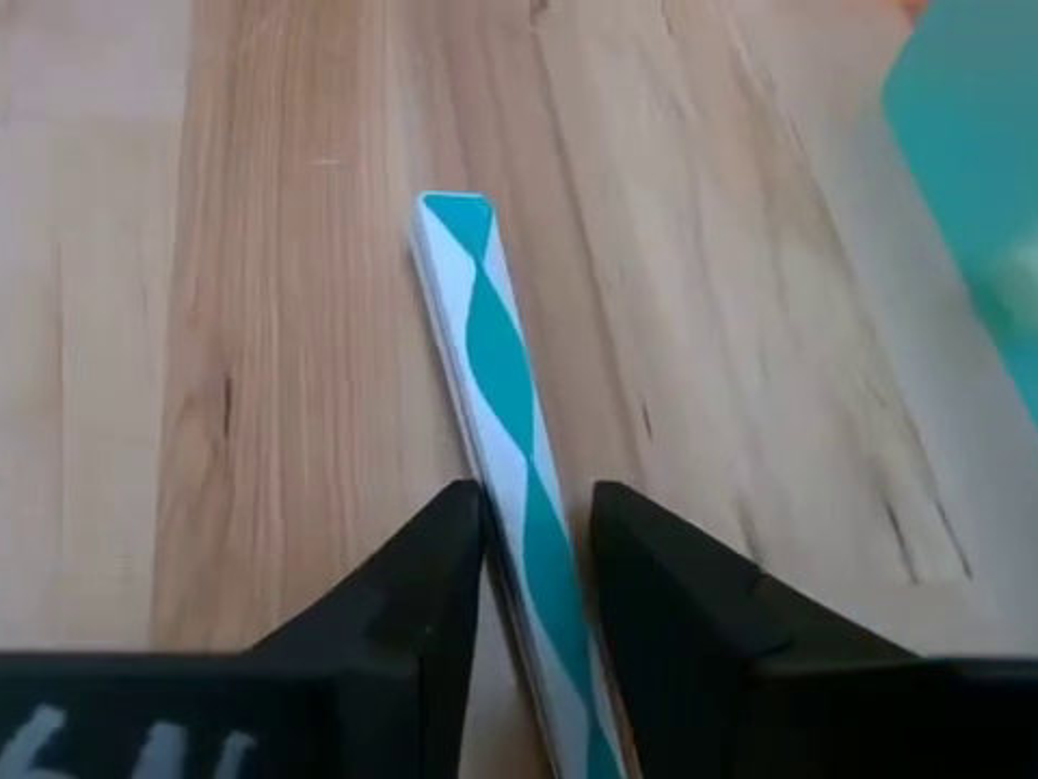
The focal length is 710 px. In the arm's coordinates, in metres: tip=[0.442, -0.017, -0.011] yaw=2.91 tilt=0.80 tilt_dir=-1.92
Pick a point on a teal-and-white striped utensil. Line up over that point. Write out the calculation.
Teal-and-white striped utensil: pixel (494, 390)
Where the gripper would land: (540, 513)
Error right in the picture ≈ -0.009 m
Error up in the picture ≈ 0.015 m
Picture right, in the arm's axes = (cos(yaw), sin(yaw)) = (cos(2.91), sin(2.91)) = (-0.973, 0.230)
Picture up, in the arm's axes = (-sin(yaw), cos(yaw)) = (-0.230, -0.973)
Move = error right · picture right + error up · picture up = -0.009 · (-0.973, 0.230) + 0.015 · (-0.230, -0.973) = (0.005, -0.017) m
Goal = tip + move = (0.442, -0.017) + (0.005, -0.017) = (0.447, -0.034) m
Distance to move = √(0.005² + (-0.017)²) = 0.018 m
Lined up before the move (within 0.02 m)? 0.018 < 0.02, so yes
